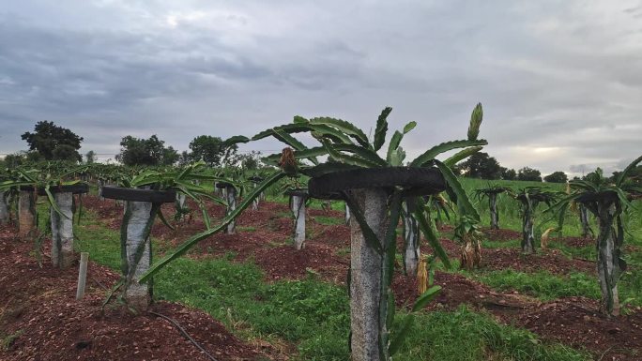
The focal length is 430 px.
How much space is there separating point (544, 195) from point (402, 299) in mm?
5335

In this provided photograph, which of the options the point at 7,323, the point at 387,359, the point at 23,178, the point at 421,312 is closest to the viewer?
the point at 387,359

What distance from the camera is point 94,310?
3.68 m

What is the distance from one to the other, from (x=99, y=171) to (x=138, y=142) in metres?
30.4

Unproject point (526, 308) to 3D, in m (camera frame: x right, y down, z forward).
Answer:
(2.53, 1.59, 5.37)

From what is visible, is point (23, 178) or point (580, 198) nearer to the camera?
point (580, 198)

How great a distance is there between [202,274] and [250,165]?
10012 millimetres

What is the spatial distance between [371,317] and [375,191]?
0.65 metres

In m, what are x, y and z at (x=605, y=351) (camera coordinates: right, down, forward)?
(2.64, 1.59, 4.03)

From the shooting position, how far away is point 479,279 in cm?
723

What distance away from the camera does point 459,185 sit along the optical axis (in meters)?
2.16

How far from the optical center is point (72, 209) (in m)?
5.63

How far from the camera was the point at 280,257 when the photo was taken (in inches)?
329

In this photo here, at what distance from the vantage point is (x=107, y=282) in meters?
5.55

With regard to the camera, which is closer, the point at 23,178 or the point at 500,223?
the point at 23,178

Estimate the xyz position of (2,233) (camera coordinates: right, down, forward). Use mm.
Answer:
(-6379, 1071, 8695)

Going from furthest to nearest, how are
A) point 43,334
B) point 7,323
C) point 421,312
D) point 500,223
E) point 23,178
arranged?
point 500,223 → point 23,178 → point 421,312 → point 7,323 → point 43,334

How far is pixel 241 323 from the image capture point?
15.5 ft

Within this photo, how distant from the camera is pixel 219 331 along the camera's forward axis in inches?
146

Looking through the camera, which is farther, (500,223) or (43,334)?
(500,223)

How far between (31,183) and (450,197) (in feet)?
17.7

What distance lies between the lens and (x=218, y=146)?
8.99ft

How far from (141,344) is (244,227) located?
10766mm
